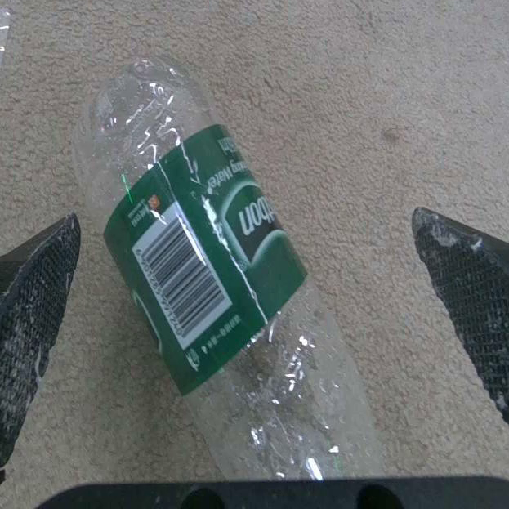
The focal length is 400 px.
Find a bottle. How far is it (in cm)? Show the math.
Pixel: (270, 385)
Opposite edges: (149, 323), (292, 249)
Size in pixels = sqrt((292 - 149)^2 + (323 - 249)^2) = 161 px
Real size ≈ 5.5 cm
Distance = focal length * real size / size in pixels = 400 * 5.5 / 161 = 13.7 cm
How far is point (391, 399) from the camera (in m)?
0.193
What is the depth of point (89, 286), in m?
0.185
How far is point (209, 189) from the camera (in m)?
0.136
